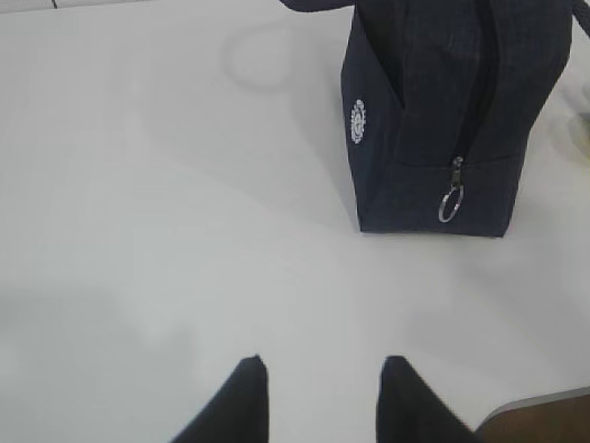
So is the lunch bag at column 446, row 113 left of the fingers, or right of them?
right
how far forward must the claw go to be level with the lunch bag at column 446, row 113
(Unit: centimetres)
28.5 centimetres
